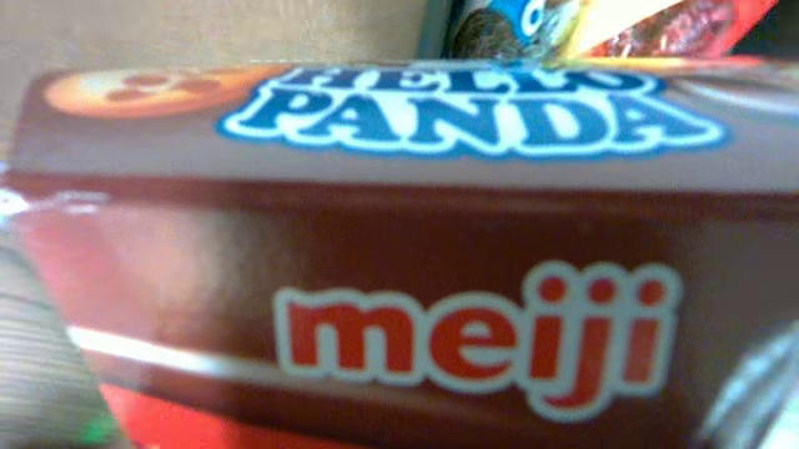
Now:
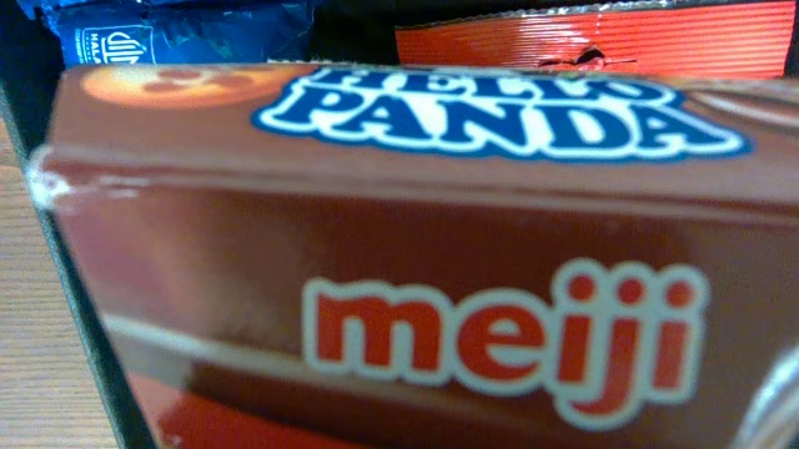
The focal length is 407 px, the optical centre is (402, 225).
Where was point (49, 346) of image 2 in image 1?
[258, 50]
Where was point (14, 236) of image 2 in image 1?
out of view
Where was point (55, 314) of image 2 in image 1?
[276, 24]
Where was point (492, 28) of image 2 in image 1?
out of view
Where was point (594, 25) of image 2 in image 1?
out of view
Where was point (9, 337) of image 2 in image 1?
[230, 34]
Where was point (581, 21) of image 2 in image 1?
out of view
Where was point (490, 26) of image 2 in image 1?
out of view
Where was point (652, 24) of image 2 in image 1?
out of view
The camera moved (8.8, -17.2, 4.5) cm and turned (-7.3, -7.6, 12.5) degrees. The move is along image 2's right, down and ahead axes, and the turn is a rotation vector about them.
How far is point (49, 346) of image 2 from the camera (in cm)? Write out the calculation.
Same point in image 1: (258, 50)
Lens distortion: small
With the camera's turn undone = (258, 50) rotated by (7.3, 7.6, -12.5) degrees = (269, 26)
Shift in y = 26 − 346 = -320 px
Pixels from centre = 26 − 225 = -199 px
Depth = (focal length × move down − pixels from centre × move ahead) ÷ shift = (407 × (-17.2) − (-199) × 4.5) ÷ (-320) = (-7000.4 − (-895.5)) ÷ (-320) = -6104.9 ÷ (-320) = 19.1 cm
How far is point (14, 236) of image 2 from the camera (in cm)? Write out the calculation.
Same point in image 1: out of view, so can't triangulate
Depth ≈ 17.0 cm
